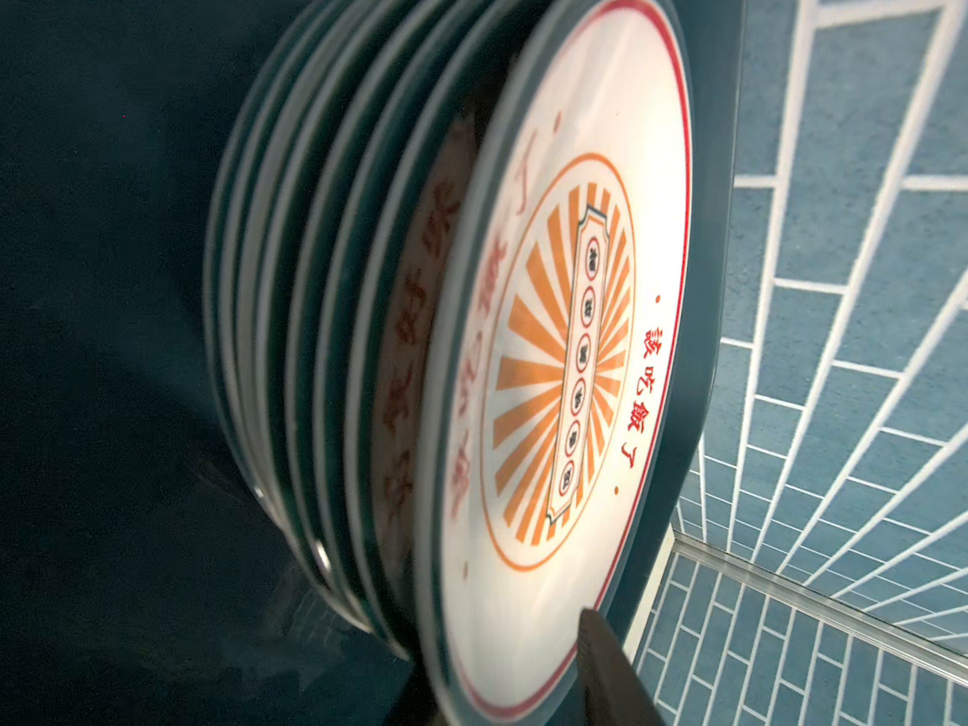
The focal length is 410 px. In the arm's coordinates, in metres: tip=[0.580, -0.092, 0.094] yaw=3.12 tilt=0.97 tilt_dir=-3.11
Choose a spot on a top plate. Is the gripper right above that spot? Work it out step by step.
Top plate: at (560, 307)
Where the gripper would land: (329, 512)
Gap right in the image: about 0.047 m
Gap up in the image: about 0.058 m
Image right, in the arm's axes = (cos(yaw), sin(yaw)) = (cos(3.12), sin(3.12)) = (-1.000, 0.022)
Image up, in the arm's axes = (-sin(yaw), cos(yaw)) = (-0.022, -1.000)
Move = gap right * image right + gap up * image up = 0.047 * (-1.000, 0.022) + 0.058 * (-0.022, -1.000) = (-0.048, -0.057) m
Goal = tip + move = (0.580, -0.092) + (-0.048, -0.057) = (0.532, -0.149) m
Distance to move = sqrt((-0.048)^2 + (-0.057)^2) = 0.075 m
Lined up (within 0.02 m)? 0.075 >= 0.02, so no
